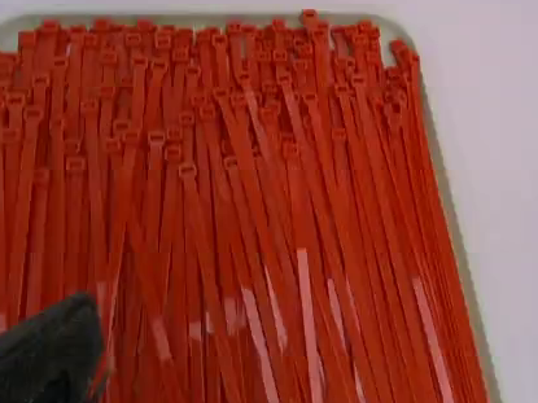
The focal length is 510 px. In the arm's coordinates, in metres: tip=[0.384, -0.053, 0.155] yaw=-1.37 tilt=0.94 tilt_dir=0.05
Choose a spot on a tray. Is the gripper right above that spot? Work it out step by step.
Tray: pixel (432, 153)
Spot straight below the gripper: (272, 361)
Error right in the picture ≈ 0.094 m
Error up in the picture ≈ 0.123 m
Picture right, in the arm's axes = (cos(yaw), sin(yaw)) = (cos(-1.37), sin(-1.37)) = (0.199, -0.980)
Picture up, in the arm's axes = (-sin(yaw), cos(yaw)) = (0.980, 0.199)
Move = error right * picture right + error up * picture up = 0.094 * (0.199, -0.980) + 0.123 * (0.980, 0.199) = (0.139, -0.068) m
New position = tip + move = (0.384, -0.053) + (0.139, -0.068) = (0.523, -0.121) m
Length of the move = sqrt(0.139^2 + (-0.068)^2) = 0.155 m
Lined up (within 0.02 m)? 0.155 >= 0.02, so no
